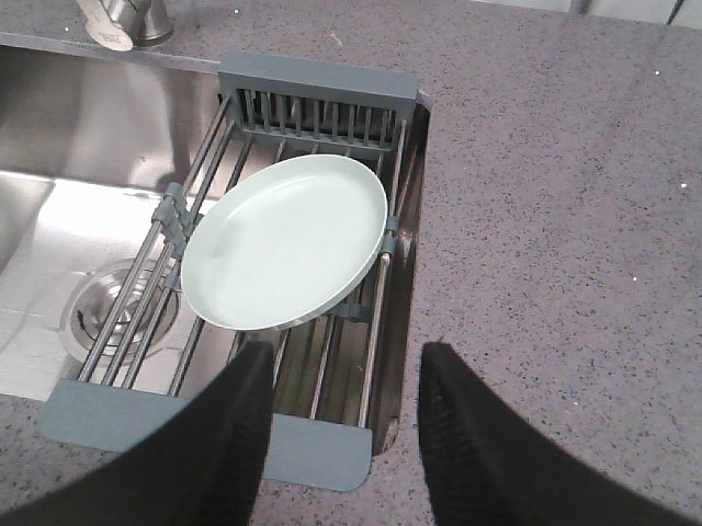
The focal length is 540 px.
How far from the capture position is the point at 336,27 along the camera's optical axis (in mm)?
581

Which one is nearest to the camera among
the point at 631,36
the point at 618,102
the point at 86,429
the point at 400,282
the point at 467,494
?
the point at 467,494

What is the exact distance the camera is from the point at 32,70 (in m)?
0.552

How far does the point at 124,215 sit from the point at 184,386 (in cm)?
29.2

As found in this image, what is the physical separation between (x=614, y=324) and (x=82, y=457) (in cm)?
34.0

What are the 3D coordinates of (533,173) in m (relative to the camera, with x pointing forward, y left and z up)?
(0.455, -0.151, 0.058)

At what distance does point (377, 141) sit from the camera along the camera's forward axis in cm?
56.9

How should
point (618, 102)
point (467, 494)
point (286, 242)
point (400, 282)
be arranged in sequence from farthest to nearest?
1. point (618, 102)
2. point (286, 242)
3. point (400, 282)
4. point (467, 494)

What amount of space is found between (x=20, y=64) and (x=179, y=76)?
0.161m

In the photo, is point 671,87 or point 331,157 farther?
point 671,87

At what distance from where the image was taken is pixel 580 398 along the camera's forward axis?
0.338 m

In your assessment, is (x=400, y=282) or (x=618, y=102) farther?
(x=618, y=102)

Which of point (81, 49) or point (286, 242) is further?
point (81, 49)

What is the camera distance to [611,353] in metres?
0.356

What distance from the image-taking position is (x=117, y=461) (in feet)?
0.230

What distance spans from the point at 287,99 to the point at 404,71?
0.118m

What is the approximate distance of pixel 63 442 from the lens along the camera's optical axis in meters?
0.309

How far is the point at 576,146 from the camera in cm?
47.7

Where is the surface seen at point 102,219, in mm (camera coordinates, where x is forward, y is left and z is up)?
(642, 291, 27)

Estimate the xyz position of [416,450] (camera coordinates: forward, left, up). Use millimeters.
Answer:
(317, -37, -121)

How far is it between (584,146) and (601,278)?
14.0cm

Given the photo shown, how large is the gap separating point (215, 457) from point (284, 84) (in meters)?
0.489

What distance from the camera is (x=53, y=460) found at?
0.310 meters
